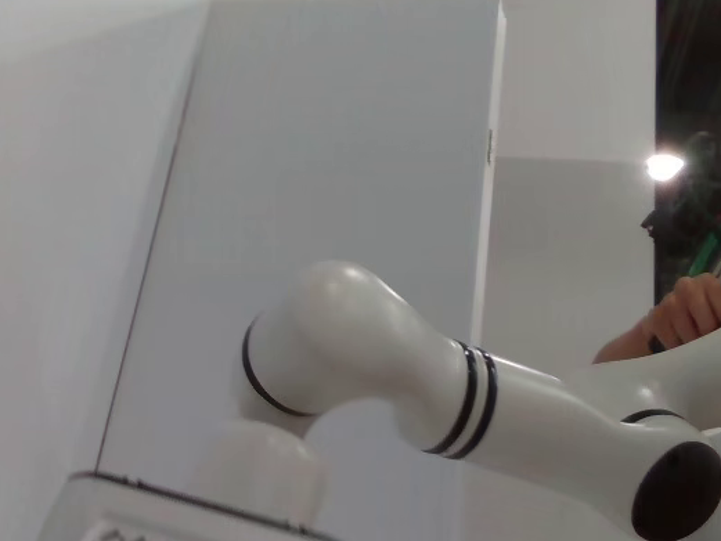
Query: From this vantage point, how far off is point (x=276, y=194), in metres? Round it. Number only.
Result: 0.97
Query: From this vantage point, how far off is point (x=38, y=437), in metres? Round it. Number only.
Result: 0.77
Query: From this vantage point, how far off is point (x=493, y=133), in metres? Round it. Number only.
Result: 0.99
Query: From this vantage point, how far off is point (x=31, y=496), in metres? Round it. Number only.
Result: 0.77
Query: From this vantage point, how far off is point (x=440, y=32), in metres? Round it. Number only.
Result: 1.03
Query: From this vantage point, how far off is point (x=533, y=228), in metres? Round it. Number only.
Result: 1.99
